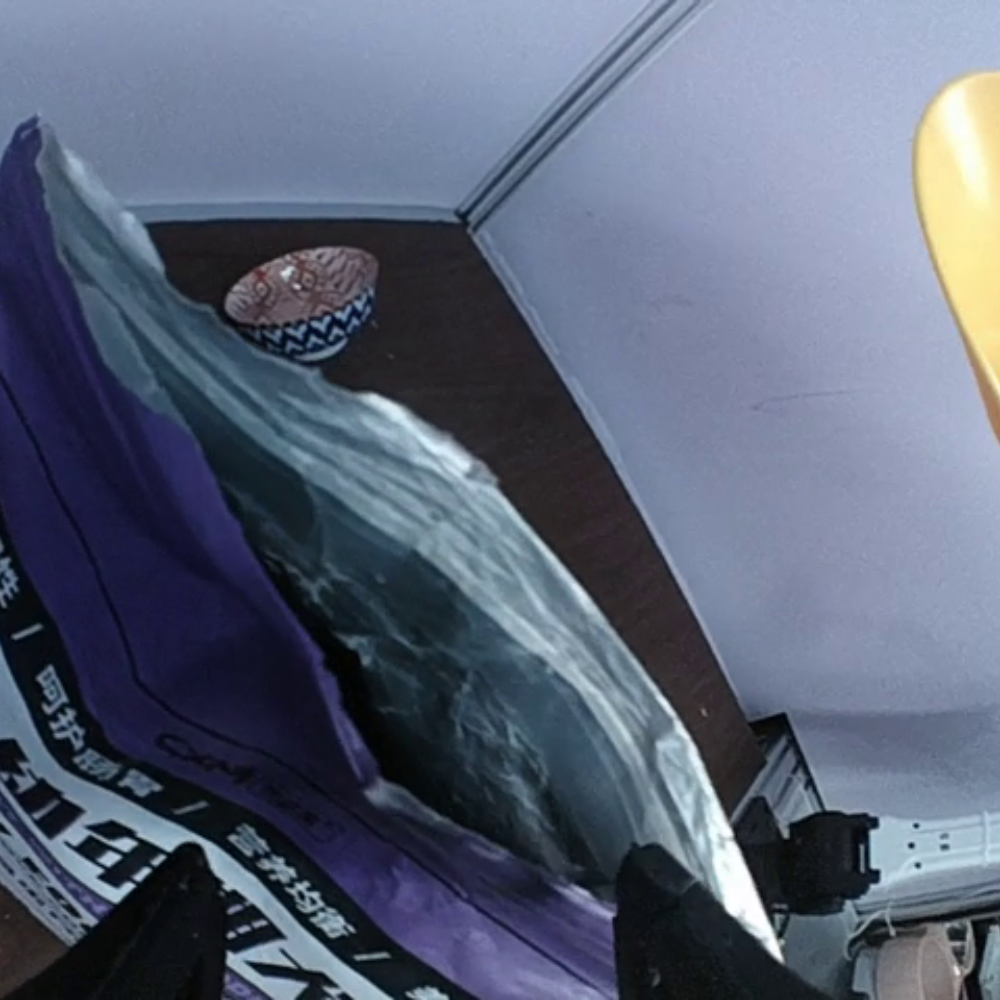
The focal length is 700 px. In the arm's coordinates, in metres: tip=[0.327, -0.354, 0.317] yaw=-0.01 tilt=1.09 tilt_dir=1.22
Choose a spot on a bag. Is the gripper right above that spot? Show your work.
Bag: at (126, 484)
Where the gripper would land: (284, 890)
Offset right in the image ~ -0.052 m
Offset up in the image ~ 0.052 m
Image right, in the arm's axes = (cos(yaw), sin(yaw)) = (cos(-0.01), sin(-0.01)) = (1.000, -0.010)
Image up, in the arm's axes = (-sin(yaw), cos(yaw)) = (0.010, 1.000)
Move = offset right * image right + offset up * image up = -0.052 * (1.000, -0.010) + 0.052 * (0.010, 1.000) = (-0.051, 0.053) m
Target = tip + move = (0.327, -0.354) + (-0.051, 0.053) = (0.276, -0.301) m
Distance to move = sqrt((-0.051)**2 + 0.053**2) = 0.074 m
Lined up (within 0.02 m)? 0.074 >= 0.02, so no
